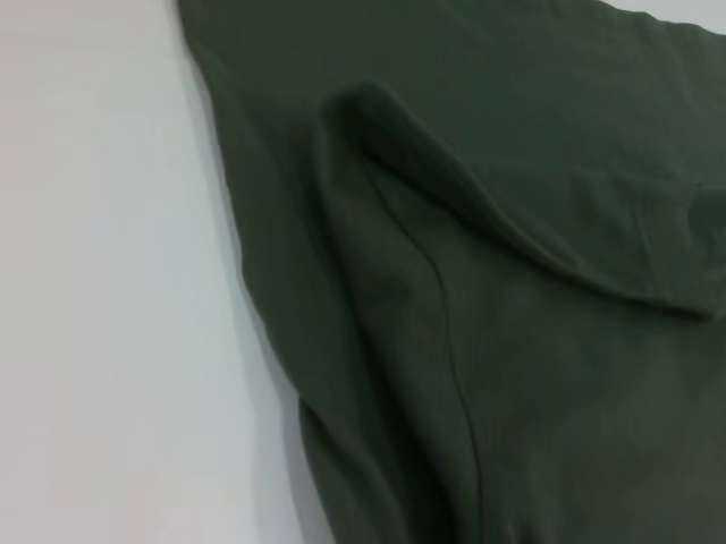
The z-distance from the camera to the shirt at pixel (477, 296) is 282mm.
The distance between the lens and the surface at (626, 169) is 378mm.
The depth of the surface at (518, 447) is 246mm.
The camera is separated from the surface at (279, 393) by 228mm.
In camera coordinates, the surface at (440, 77) has a depth of 365mm.
As the crow flies, the shirt at pixel (477, 296) to the surface at (518, 447) is 64mm.
Of the pair the surface at (339, 87) and the surface at (70, 238), the one farther out is the surface at (339, 87).
By my estimate, the surface at (710, 129) is 441mm from the camera.
